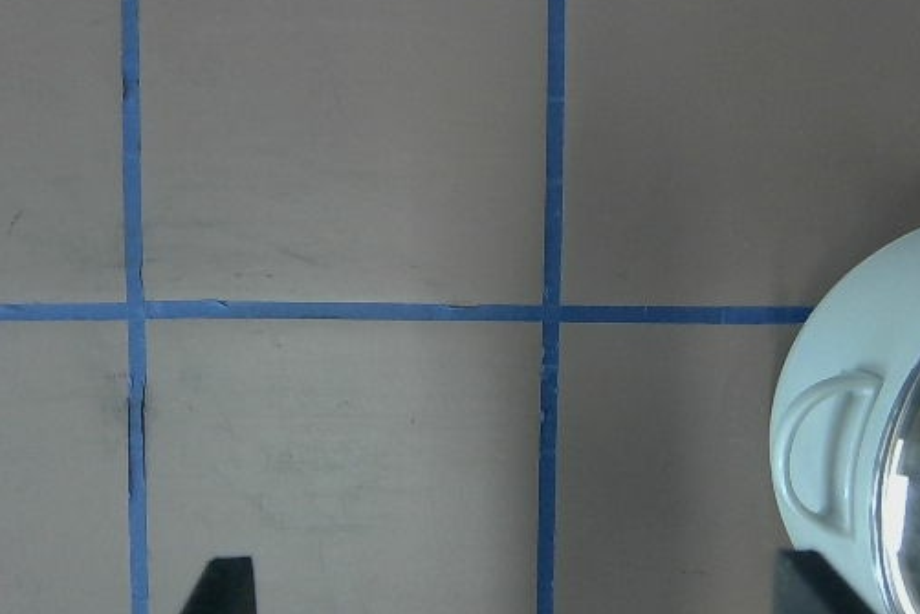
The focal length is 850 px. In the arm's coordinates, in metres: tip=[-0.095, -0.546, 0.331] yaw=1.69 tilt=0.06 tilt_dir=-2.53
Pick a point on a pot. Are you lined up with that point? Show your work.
Pot: pixel (849, 431)
Where the gripper would land: (478, 336)
Offset right in the picture ≈ 0.160 m
Offset up in the picture ≈ -0.027 m
Picture right, in the arm's axes = (cos(yaw), sin(yaw)) = (cos(1.69), sin(1.69)) = (-0.119, 0.993)
Picture up, in the arm's axes = (-sin(yaw), cos(yaw)) = (-0.993, -0.119)
Move = offset right · picture right + offset up · picture up = 0.160 · (-0.119, 0.993) + (-0.027) · (-0.993, -0.119) = (0.008, 0.162) m
Goal = tip + move = (-0.095, -0.546) + (0.008, 0.162) = (-0.087, -0.384) m
Distance to move = √(0.008² + 0.162²) = 0.162 m
Lined up (within 0.02 m)? 0.162 ≥ 0.02, so no
